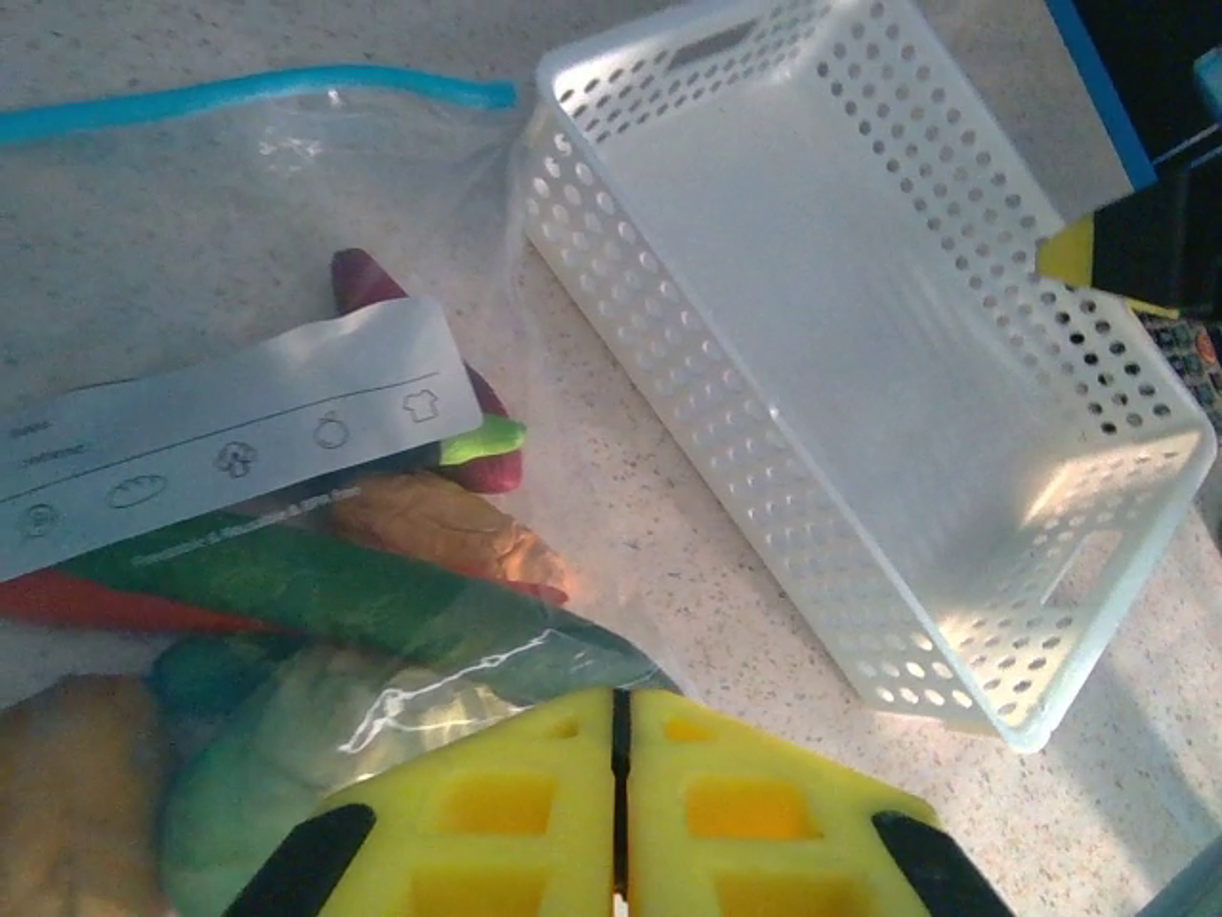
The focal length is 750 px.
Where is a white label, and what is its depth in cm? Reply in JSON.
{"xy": [111, 463], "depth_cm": 20.0}
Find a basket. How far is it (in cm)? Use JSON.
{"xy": [783, 205], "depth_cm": 43.3}
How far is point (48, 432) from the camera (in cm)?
20.2
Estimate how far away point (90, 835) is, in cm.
19.2
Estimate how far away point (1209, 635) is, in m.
0.49
